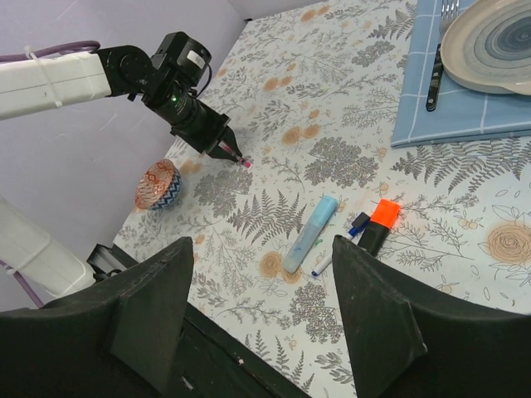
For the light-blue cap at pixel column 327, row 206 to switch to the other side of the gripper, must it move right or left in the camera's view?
Left

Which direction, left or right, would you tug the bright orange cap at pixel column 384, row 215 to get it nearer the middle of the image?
Left

